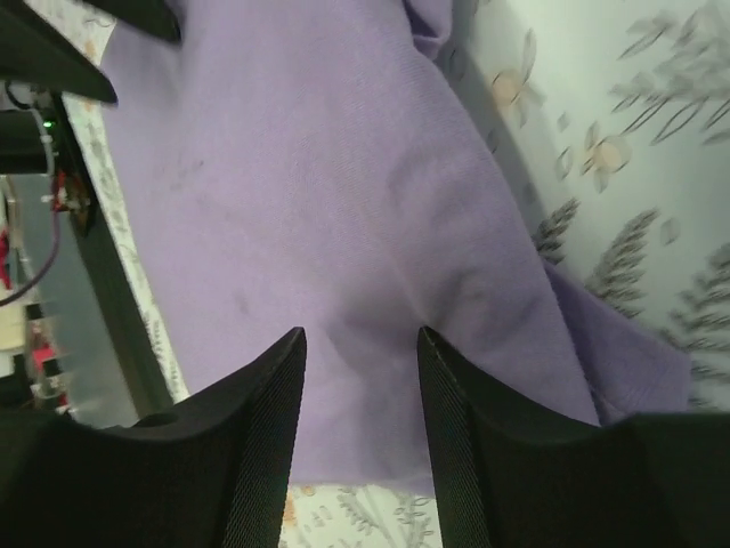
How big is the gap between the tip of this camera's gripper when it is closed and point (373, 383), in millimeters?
26

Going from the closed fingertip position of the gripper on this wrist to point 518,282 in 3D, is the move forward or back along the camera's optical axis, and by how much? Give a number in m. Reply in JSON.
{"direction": "back", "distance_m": 0.033}

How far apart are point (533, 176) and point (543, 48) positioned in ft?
0.104

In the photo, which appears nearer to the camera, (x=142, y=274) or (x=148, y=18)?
(x=148, y=18)

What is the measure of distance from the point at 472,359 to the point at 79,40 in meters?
0.417

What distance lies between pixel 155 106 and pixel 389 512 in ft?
0.715

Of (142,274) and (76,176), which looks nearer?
(142,274)

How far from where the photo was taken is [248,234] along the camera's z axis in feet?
0.628

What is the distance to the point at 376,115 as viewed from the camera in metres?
0.129

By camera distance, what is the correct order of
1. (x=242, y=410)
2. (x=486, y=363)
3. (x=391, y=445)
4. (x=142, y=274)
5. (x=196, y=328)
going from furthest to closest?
(x=142, y=274)
(x=196, y=328)
(x=391, y=445)
(x=486, y=363)
(x=242, y=410)

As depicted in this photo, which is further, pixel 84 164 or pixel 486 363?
pixel 84 164

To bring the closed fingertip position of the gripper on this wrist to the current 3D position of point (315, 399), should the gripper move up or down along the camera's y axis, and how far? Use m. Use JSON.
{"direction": "down", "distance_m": 0.031}

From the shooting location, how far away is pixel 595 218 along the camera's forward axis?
111 millimetres

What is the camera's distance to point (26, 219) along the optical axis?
71.3cm

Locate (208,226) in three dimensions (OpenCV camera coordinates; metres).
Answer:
(-0.074, -0.025, 0.211)

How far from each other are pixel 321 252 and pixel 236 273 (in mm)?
60

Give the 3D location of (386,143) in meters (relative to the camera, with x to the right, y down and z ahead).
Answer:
(0.006, -0.039, 0.130)

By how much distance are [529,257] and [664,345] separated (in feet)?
0.121

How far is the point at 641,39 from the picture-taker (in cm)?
9.7

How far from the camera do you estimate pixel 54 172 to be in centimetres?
45.2

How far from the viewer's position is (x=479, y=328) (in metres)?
0.127

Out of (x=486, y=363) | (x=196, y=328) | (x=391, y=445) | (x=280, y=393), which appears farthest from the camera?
(x=196, y=328)

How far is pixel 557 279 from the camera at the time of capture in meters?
0.118

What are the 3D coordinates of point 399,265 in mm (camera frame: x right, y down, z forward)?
(11, -4, 140)

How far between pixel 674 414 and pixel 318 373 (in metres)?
0.158

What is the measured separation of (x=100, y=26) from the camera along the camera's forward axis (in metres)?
0.322

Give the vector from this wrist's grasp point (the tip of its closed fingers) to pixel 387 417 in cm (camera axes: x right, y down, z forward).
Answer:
(0.9, 3.2, 1.6)
